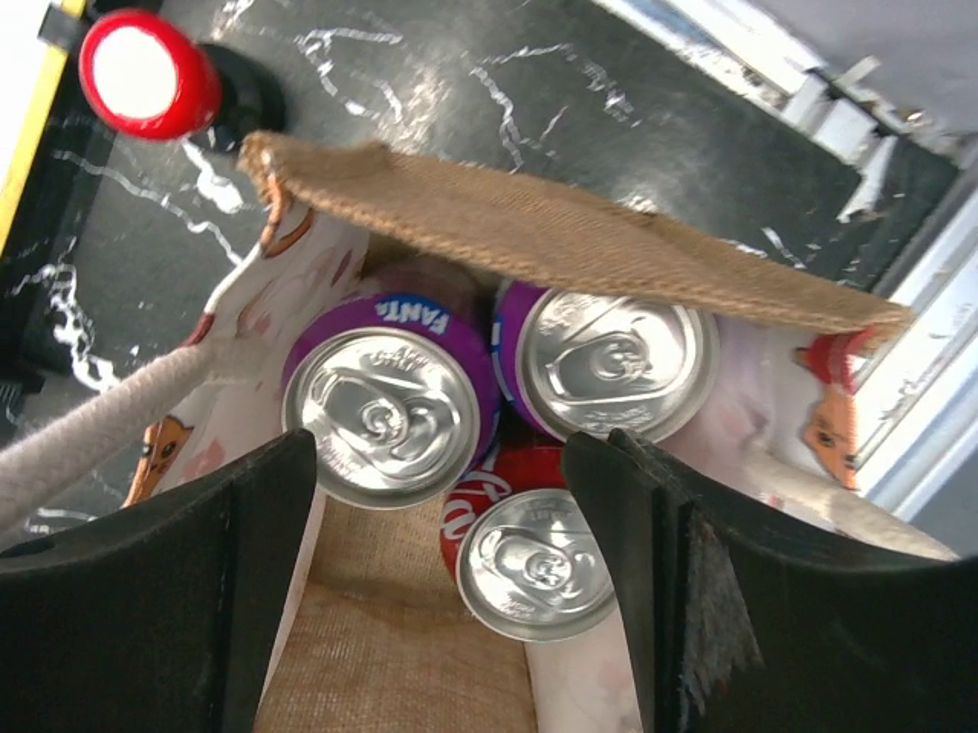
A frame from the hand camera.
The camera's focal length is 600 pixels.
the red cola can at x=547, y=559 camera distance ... 7 inches
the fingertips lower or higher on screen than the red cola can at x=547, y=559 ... higher
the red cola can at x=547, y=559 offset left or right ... 1 inch to the right
